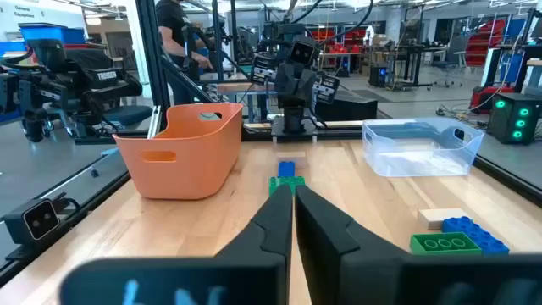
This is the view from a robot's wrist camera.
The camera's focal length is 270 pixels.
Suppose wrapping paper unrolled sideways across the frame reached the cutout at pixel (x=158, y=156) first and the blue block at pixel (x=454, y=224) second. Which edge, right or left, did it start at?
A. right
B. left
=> B. left
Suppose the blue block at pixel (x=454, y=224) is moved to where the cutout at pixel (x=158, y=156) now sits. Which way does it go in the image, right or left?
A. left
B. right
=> A. left
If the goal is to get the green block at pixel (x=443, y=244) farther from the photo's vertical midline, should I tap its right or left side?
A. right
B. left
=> B. left
